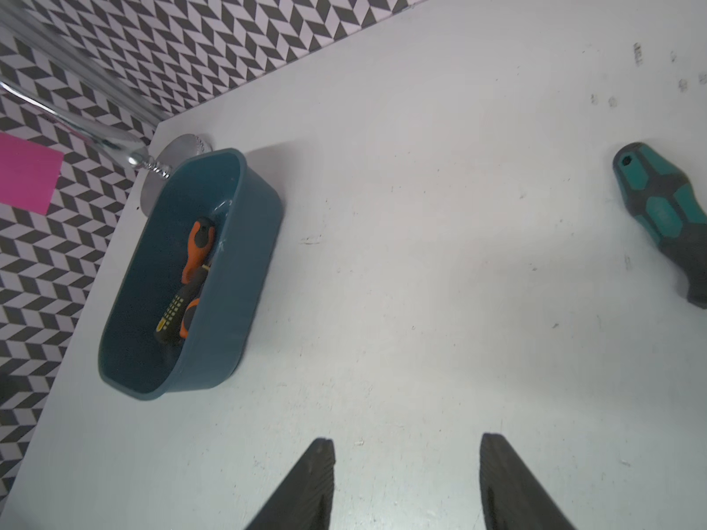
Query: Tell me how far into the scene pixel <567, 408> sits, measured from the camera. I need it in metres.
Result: 0.160 m
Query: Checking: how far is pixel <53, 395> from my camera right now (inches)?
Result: 20.4 in
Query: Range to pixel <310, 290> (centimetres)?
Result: 29.8 cm
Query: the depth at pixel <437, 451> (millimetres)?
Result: 191 mm
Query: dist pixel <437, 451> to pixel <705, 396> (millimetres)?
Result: 148 mm
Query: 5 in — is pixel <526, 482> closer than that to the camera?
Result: yes
